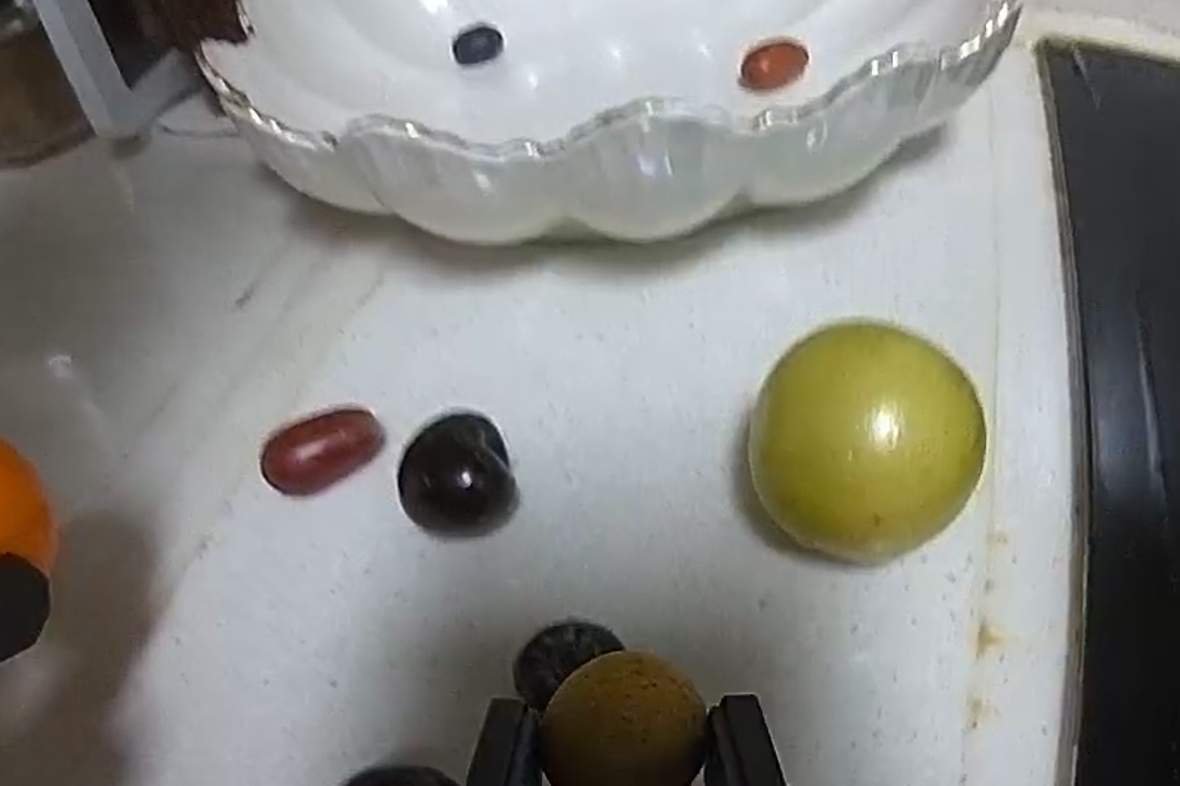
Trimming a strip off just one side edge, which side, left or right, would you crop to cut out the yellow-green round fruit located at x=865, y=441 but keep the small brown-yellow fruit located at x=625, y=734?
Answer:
right
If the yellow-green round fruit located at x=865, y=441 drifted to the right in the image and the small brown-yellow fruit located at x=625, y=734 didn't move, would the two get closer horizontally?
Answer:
no
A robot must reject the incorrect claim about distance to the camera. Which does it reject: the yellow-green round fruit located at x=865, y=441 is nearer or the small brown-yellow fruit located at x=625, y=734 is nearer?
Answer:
the yellow-green round fruit is nearer
